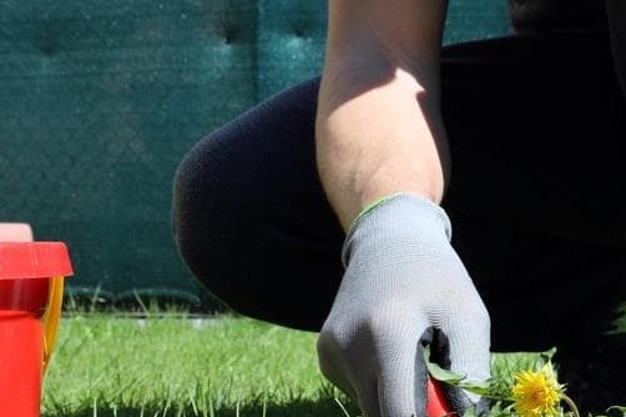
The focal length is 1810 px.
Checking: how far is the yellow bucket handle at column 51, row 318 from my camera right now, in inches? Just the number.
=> 43.5
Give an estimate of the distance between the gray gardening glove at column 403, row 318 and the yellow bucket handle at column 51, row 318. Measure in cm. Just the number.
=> 21.8
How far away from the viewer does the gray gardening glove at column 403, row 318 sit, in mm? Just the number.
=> 1153
